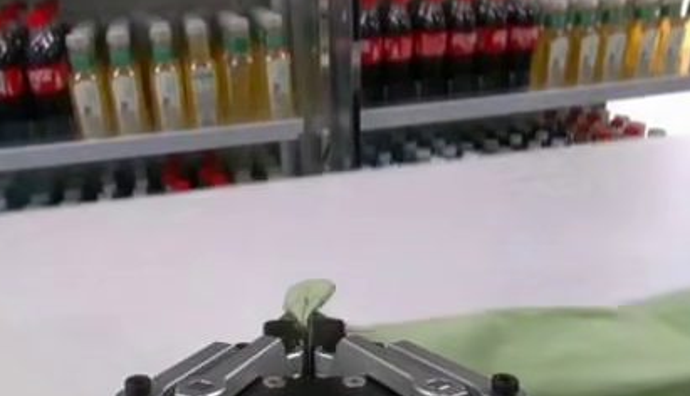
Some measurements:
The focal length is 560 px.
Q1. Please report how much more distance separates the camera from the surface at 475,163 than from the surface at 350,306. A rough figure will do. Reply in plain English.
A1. Something like 10 inches.

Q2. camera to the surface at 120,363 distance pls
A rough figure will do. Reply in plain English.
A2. Its depth is about 12 inches.

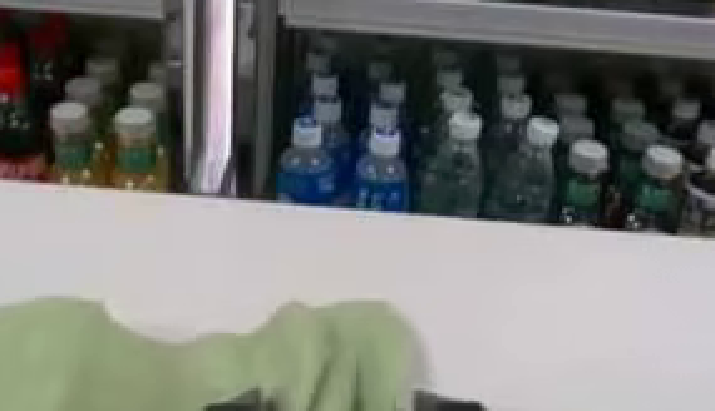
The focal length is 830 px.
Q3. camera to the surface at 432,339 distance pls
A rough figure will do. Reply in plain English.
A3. Its depth is about 10 inches.

